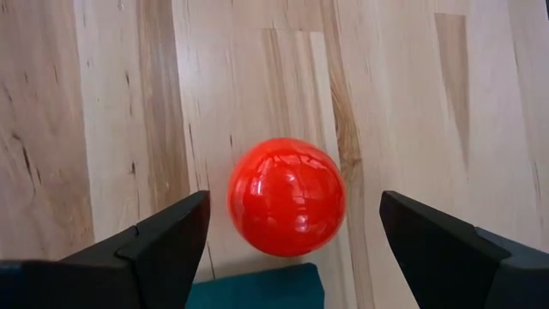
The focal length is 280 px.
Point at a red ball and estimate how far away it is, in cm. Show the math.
Pixel: (286, 209)
Edges: (286, 137), (286, 257)
Span in the image = 257 − 137 = 120 px
Actual span ≈ 5.7 cm
Depth = focal length × actual span ÷ span in the image = 280 × 5.7 ÷ 120 = 13.3 cm
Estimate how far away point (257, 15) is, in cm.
17.1
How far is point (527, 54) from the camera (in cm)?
26.1
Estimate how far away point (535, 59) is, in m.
0.265
